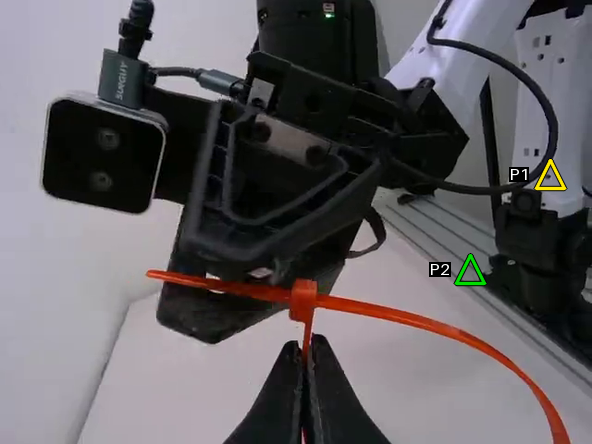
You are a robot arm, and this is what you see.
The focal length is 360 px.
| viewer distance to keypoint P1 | 36.4 centimetres. |
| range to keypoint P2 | 59.4 centimetres. |
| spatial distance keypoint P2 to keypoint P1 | 26.3 centimetres. |
